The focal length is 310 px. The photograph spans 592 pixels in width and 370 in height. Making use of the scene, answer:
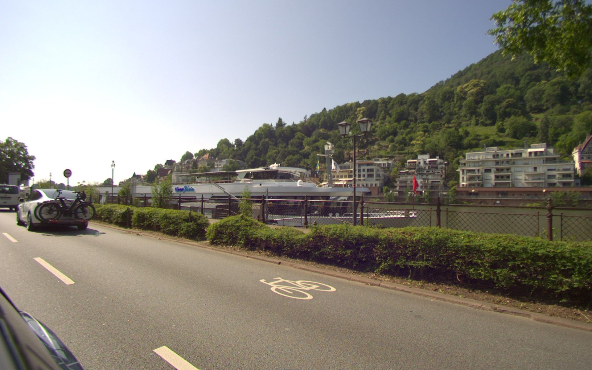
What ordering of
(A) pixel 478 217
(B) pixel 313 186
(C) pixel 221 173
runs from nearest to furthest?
(A) pixel 478 217 → (B) pixel 313 186 → (C) pixel 221 173

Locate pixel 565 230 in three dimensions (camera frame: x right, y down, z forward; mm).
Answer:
(6884, 1138, 7723)

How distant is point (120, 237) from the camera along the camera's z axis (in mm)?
10760

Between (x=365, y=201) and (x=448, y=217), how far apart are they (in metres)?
2.67

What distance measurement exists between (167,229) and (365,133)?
763cm

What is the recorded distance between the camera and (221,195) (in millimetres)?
30715

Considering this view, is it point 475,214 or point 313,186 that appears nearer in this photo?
point 475,214

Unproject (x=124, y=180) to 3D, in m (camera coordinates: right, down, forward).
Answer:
(-16.45, -0.35, 30.32)

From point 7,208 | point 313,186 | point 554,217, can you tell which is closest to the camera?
point 554,217

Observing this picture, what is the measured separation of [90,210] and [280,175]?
24.3m

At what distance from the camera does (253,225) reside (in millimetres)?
8485

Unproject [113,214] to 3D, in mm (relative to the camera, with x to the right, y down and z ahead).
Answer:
(-8284, 1362, 14317)

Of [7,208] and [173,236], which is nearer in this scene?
[173,236]

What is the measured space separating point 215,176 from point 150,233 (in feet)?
96.3

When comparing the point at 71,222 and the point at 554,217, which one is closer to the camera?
the point at 554,217

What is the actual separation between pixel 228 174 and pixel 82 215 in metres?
25.6

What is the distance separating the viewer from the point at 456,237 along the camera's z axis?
502 cm

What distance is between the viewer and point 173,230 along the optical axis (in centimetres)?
1085

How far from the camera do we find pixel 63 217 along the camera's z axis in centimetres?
1045

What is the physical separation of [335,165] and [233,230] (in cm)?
2110

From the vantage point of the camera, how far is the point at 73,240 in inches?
378

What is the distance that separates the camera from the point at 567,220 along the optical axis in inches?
278

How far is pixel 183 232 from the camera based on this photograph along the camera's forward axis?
10.3 metres
